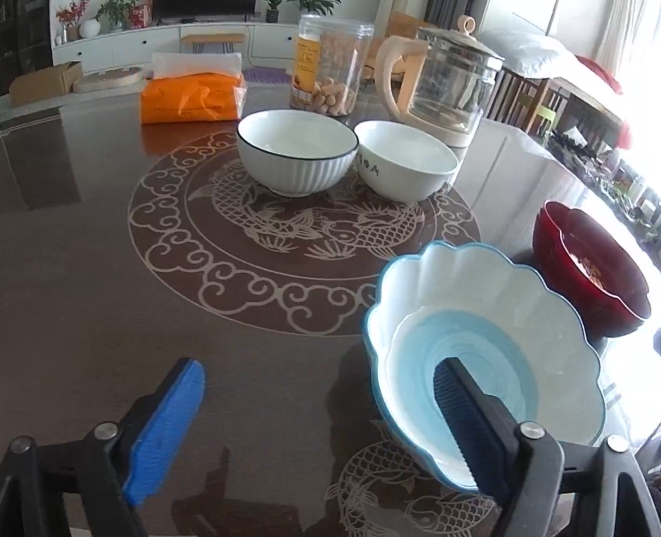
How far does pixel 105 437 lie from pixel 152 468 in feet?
0.05

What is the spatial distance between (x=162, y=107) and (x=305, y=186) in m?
0.27

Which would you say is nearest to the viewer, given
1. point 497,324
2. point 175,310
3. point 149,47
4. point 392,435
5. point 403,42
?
point 392,435

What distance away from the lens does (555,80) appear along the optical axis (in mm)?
1495

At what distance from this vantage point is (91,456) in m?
0.05

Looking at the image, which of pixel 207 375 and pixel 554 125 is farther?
pixel 554 125

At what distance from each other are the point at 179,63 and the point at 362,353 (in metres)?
0.43

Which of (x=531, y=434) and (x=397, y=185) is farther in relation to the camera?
(x=397, y=185)

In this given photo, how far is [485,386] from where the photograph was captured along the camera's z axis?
201 mm

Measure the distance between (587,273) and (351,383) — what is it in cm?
31.1

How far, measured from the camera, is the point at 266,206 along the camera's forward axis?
0.30 meters

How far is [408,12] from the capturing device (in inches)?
81.74

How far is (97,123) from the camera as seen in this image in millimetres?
382

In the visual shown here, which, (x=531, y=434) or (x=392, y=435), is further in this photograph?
(x=392, y=435)

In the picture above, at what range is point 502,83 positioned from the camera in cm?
187.5

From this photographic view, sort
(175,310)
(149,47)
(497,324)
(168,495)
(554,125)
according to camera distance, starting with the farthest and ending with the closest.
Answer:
(554,125) > (149,47) > (497,324) > (175,310) > (168,495)

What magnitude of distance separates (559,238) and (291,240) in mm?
256

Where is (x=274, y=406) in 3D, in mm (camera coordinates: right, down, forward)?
(-32, 80, 180)

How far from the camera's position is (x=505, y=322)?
0.778 feet

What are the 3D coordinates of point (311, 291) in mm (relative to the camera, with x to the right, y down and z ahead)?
(-14, 17, 244)

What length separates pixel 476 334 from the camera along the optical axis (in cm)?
23.1

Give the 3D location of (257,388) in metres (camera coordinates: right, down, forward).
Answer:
(-0.042, 0.071, 0.185)

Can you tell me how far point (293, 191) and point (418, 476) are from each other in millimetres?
243
